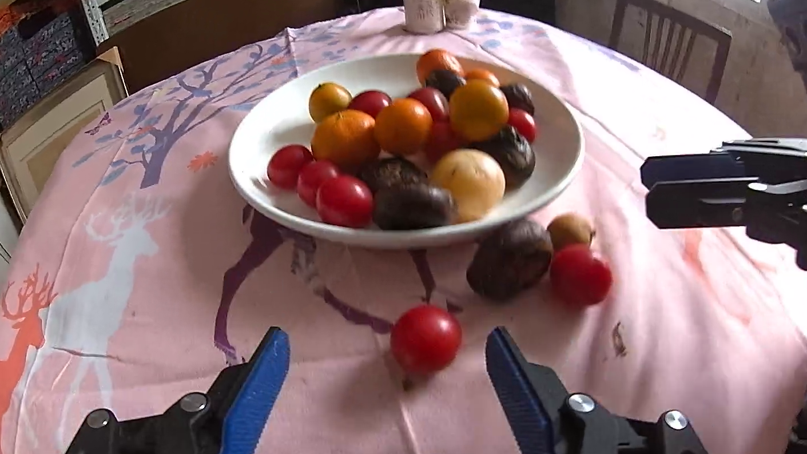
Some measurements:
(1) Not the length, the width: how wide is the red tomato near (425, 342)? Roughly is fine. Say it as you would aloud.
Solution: Three centimetres
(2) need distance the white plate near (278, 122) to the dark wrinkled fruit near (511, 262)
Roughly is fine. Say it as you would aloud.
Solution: Twenty-three centimetres
